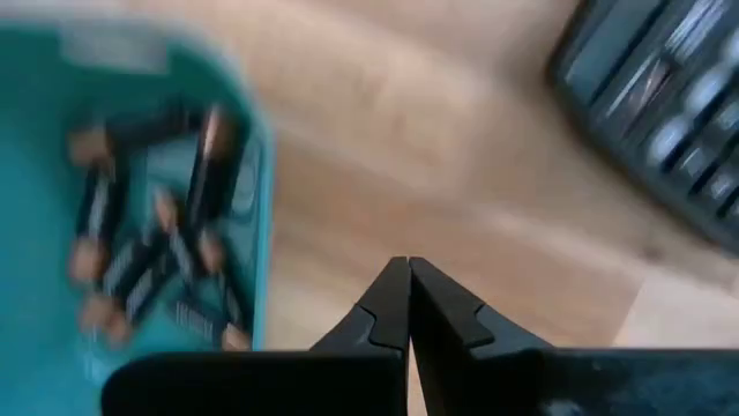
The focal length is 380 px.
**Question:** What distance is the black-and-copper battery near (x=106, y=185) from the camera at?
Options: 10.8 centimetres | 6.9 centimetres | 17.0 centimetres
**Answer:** 17.0 centimetres

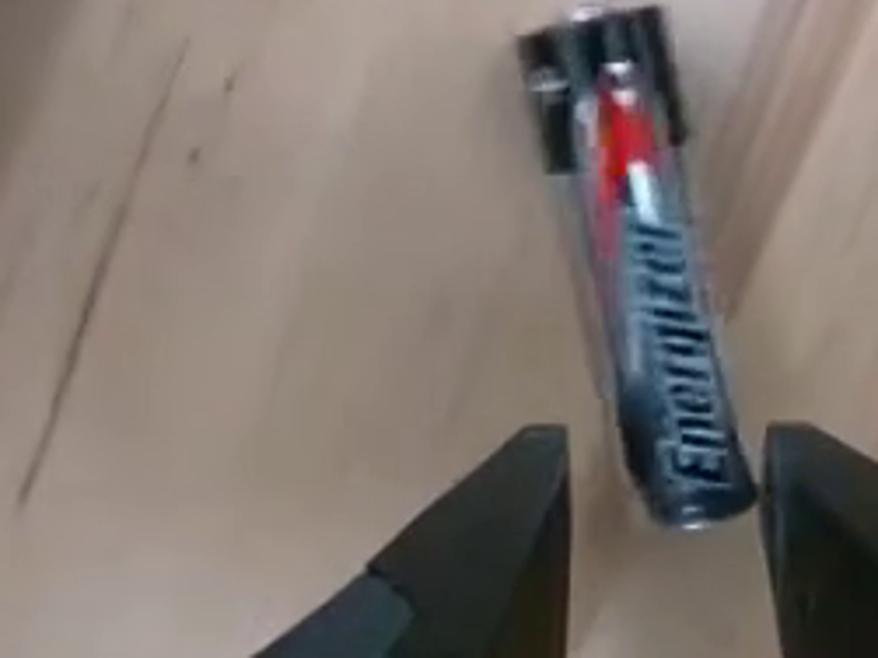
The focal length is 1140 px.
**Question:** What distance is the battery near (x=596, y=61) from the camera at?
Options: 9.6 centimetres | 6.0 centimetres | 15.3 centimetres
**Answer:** 9.6 centimetres

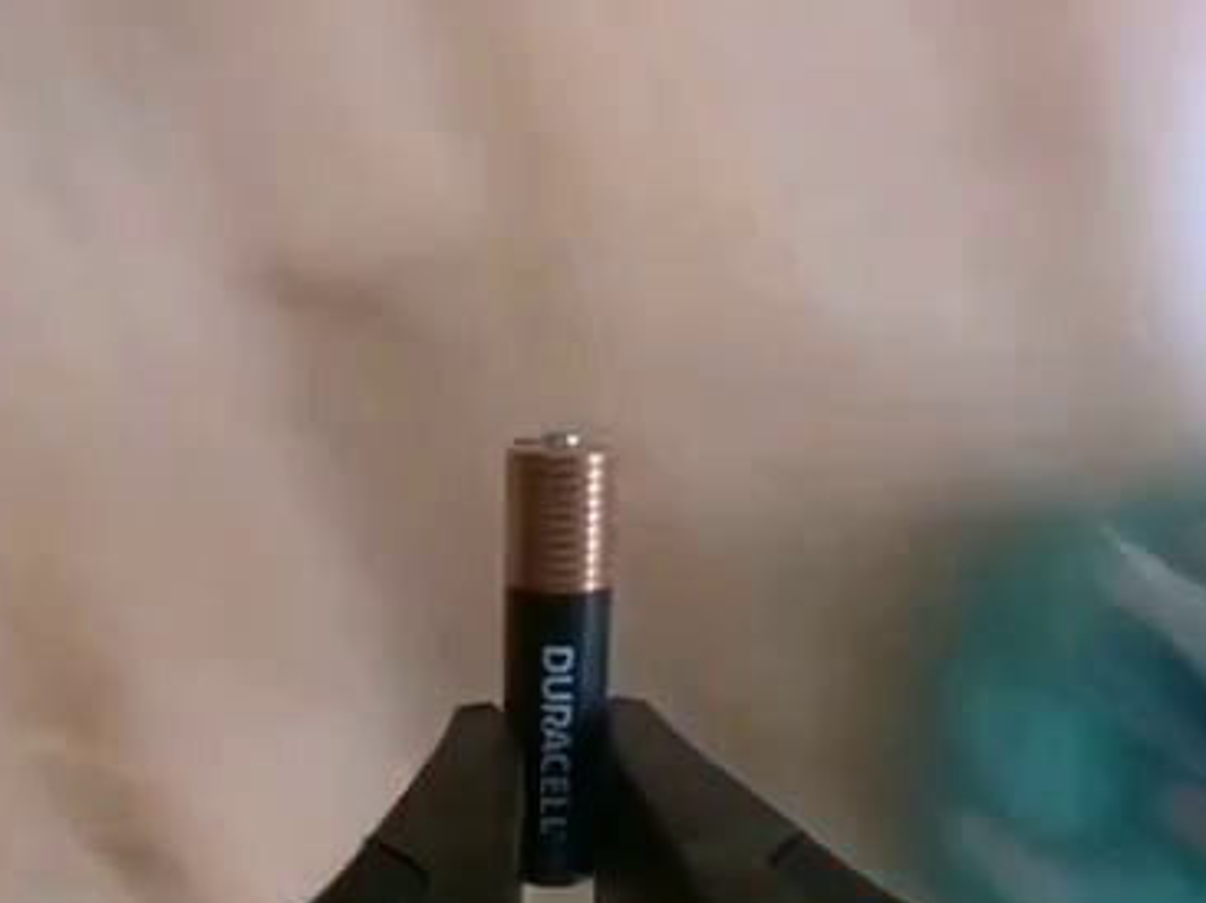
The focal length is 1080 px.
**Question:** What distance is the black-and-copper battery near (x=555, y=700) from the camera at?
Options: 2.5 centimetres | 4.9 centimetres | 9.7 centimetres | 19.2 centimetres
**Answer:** 9.7 centimetres

